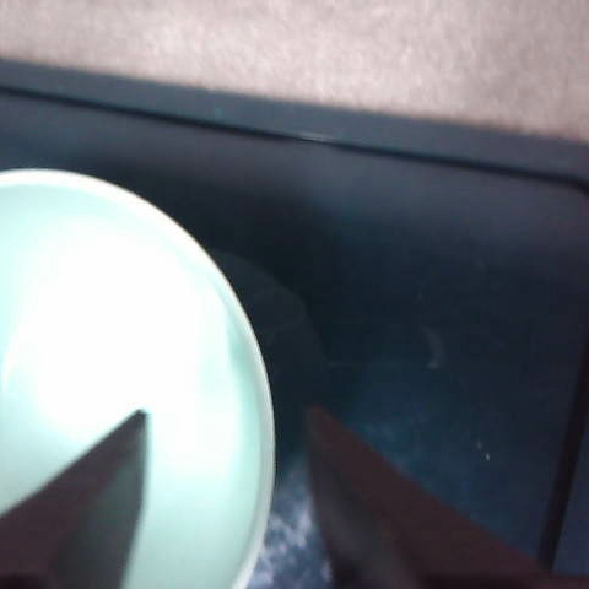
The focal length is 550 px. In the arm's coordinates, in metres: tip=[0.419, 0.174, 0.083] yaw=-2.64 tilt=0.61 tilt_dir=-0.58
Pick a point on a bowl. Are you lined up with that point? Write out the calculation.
Bowl: at (6, 368)
Going straight down, the gripper lands at: (244, 422)
Gap right in the image ≈ -0.084 m
Gap up in the image ≈ 0.013 m
Image right, in the arm's axes = (cos(yaw), sin(yaw)) = (cos(-2.64), sin(-2.64)) = (-0.877, -0.481)
Image up, in the arm's axes = (-sin(yaw), cos(yaw)) = (0.481, -0.877)
Move = gap right · image right + gap up · image up = -0.084 · (-0.877, -0.481) + 0.013 · (0.481, -0.877) = (0.080, 0.029) m
Target = tip + move = (0.419, 0.174) + (0.080, 0.029) = (0.499, 0.203) m
Length of the move = √(0.080² + 0.029²) = 0.085 m
Lined up (within 0.02 m)? 0.085 ≥ 0.02, so no
